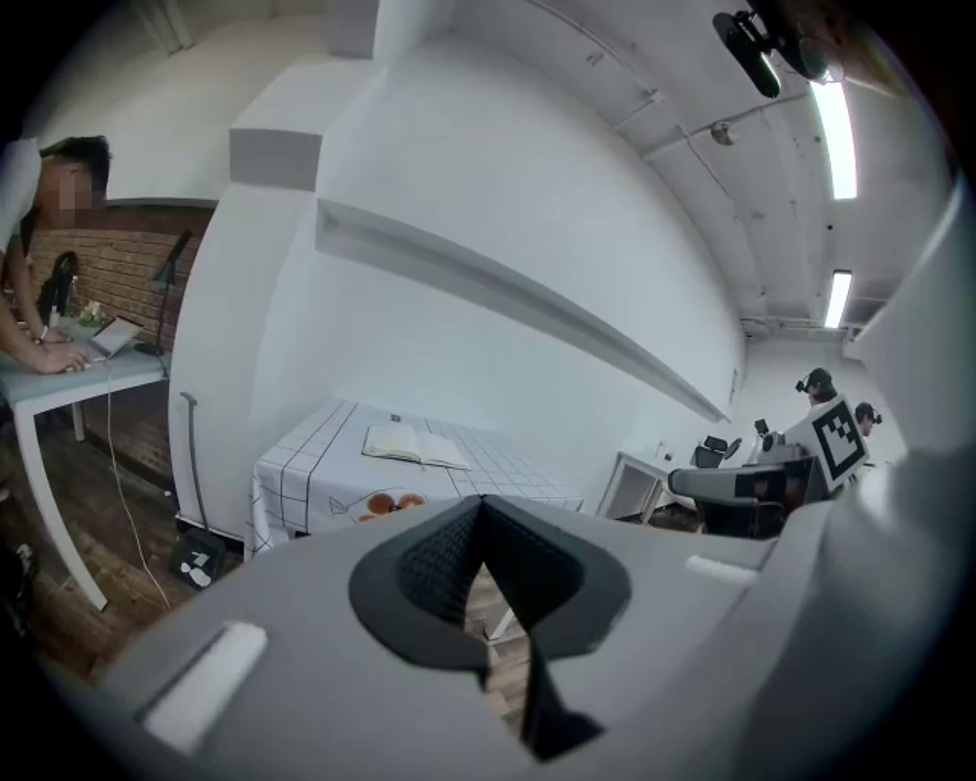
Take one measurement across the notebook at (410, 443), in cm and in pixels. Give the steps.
Actual size ≈ 28.2 cm
Opposite edges: (366, 437), (458, 450)
Apparent size = sqrt((458 - 366)^2 + (450 - 437)^2) = 93 px
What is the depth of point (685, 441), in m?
2.254
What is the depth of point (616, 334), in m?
1.298
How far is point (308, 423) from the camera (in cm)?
54.8
